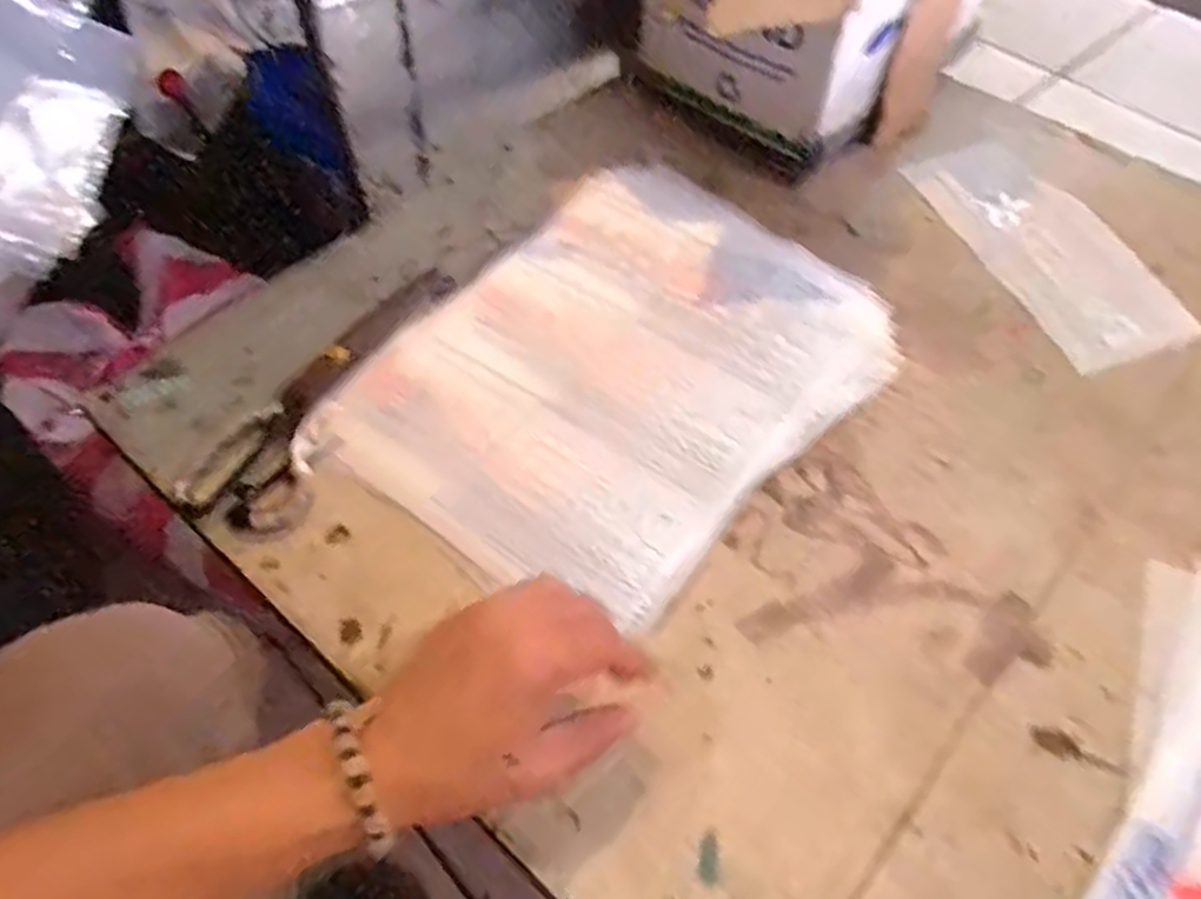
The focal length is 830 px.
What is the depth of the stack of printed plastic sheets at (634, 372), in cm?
58.6
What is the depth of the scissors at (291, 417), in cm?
56.4
